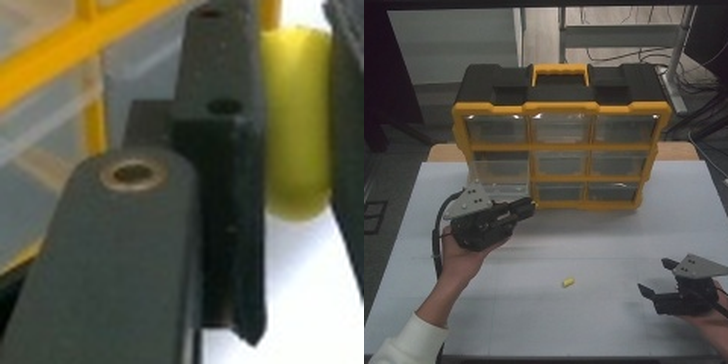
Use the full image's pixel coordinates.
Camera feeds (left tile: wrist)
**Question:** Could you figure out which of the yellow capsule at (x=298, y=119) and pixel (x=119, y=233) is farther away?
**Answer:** yellow capsule at (x=298, y=119)

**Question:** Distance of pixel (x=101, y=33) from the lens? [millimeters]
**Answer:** 305

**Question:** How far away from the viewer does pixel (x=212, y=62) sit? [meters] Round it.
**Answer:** 0.10

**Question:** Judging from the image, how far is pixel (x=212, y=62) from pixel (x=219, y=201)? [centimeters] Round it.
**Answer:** 2

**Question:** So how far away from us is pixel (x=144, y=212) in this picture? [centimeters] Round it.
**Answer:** 7

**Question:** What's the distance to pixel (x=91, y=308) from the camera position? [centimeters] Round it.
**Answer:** 6

